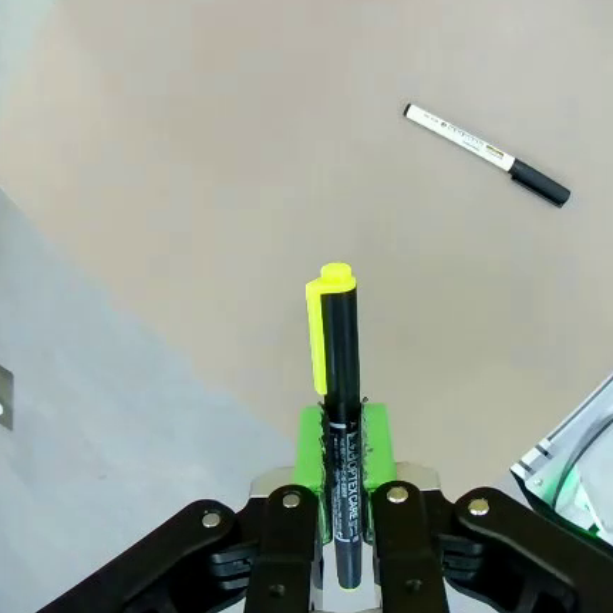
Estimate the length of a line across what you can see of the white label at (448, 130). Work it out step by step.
True size ≈ 8.7 cm
Edges: (407, 108), (511, 165)
Size in the image = √((511 − 407)² + (165 − 108)²) = 119 px
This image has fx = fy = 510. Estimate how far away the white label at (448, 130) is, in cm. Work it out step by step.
Depth = focal length × true size / size in the image = 510 × 8.7 / 119 = 37.3 cm
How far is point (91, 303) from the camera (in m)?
1.478
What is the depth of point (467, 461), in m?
0.432
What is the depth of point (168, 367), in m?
1.484
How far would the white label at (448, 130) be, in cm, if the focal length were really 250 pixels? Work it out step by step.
Depth = focal length × true size / size in the image = 250 × 8.7 / 119 = 18.3 cm
